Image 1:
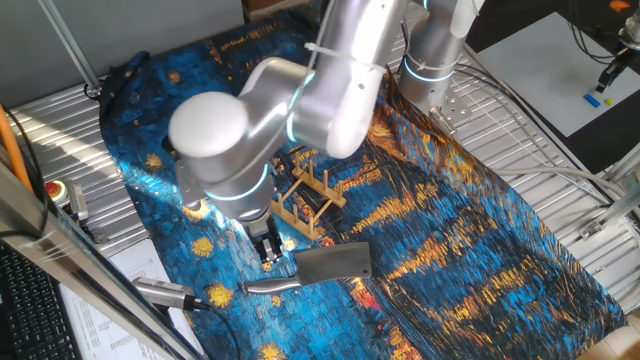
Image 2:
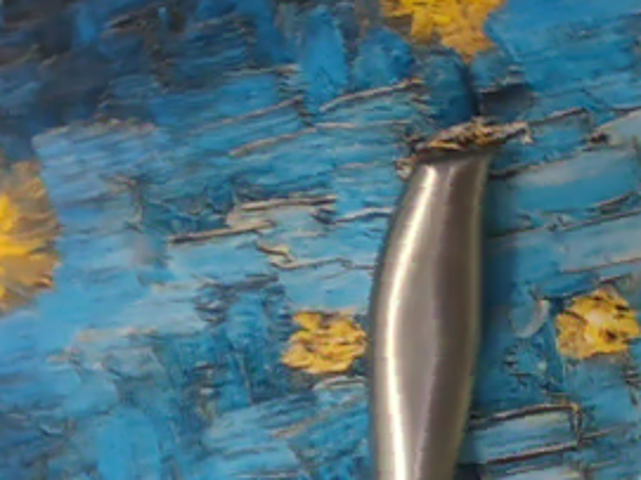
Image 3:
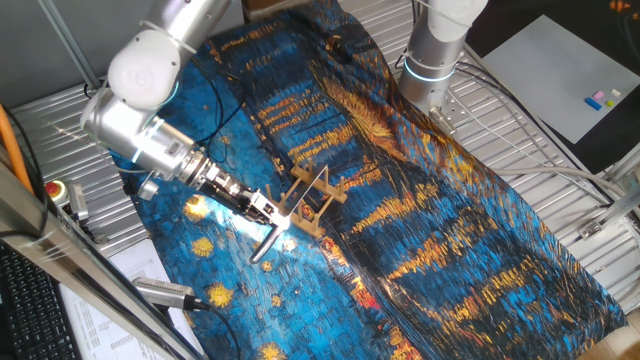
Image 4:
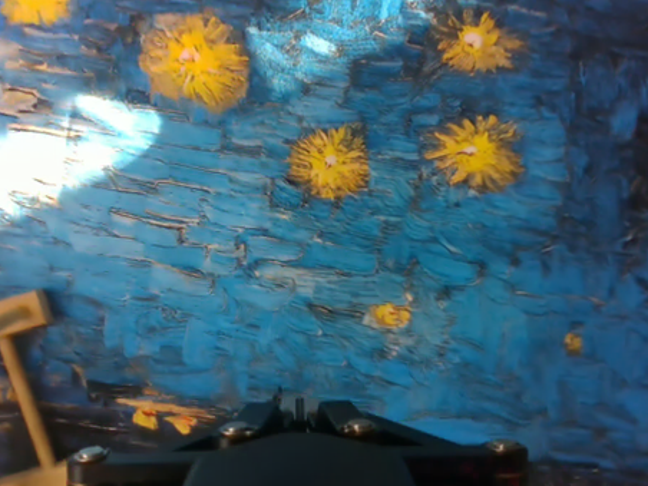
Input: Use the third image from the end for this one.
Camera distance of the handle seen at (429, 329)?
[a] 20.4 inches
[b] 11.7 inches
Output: b
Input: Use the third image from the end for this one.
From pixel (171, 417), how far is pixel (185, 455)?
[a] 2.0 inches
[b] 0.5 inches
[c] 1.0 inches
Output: b
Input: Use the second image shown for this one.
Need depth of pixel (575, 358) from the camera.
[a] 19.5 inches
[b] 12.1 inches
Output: b
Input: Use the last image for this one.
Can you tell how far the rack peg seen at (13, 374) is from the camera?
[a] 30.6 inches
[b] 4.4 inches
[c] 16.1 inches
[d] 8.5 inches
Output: c
